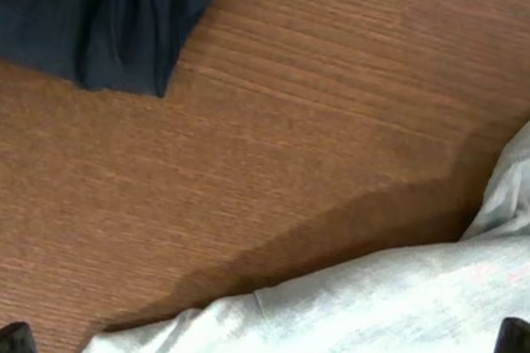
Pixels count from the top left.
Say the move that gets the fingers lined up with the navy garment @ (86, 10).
left by 7.6 cm, up by 4.9 cm
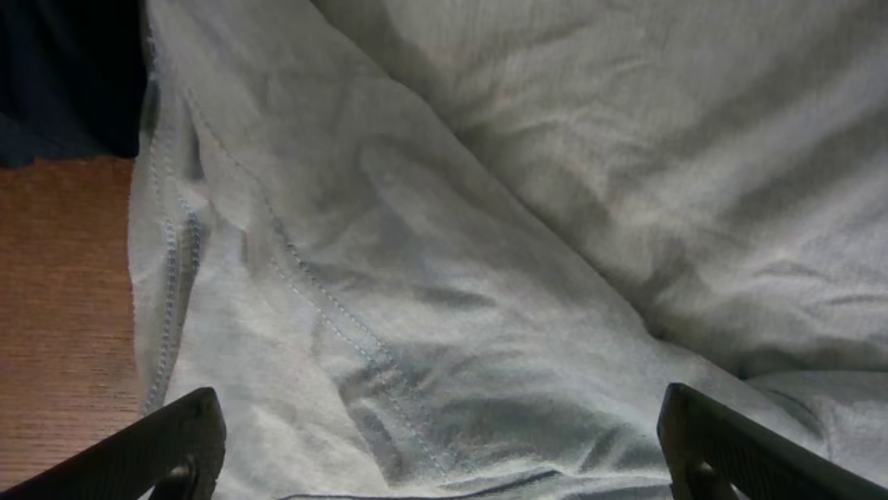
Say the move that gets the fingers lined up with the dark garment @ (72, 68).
left by 8.3 cm, up by 6.5 cm
